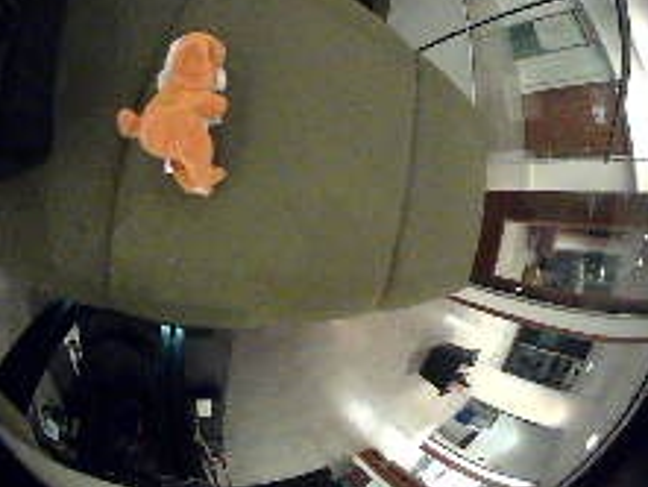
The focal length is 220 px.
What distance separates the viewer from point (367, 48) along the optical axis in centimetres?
35.8

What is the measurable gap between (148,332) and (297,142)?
511mm

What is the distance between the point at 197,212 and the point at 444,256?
0.709 meters

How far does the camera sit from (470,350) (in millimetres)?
1753

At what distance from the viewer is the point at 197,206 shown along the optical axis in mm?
286

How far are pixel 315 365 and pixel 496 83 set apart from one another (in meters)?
2.705

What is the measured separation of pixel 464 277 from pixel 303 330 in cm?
73.9

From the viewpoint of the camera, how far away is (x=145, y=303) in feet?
0.931

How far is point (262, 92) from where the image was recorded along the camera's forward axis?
11.08 inches

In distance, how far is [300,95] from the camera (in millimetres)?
315

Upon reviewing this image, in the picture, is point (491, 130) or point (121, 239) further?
point (491, 130)

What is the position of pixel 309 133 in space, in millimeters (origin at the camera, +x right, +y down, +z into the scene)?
(-24, -188, 344)

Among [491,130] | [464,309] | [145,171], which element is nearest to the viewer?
[145,171]

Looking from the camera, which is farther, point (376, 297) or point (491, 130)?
point (491, 130)

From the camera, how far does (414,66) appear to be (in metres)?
0.446

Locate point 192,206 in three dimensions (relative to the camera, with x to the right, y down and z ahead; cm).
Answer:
(-19.1, -4.5, 28.2)

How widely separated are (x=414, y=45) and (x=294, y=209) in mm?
3559

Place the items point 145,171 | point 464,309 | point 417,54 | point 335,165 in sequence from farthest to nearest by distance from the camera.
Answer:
1. point 464,309
2. point 417,54
3. point 335,165
4. point 145,171

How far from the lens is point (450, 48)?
1741 millimetres

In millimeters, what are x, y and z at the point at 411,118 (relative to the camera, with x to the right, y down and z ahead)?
(232, -301, 473)

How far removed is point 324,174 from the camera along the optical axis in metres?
0.380

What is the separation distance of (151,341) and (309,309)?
1.191 feet
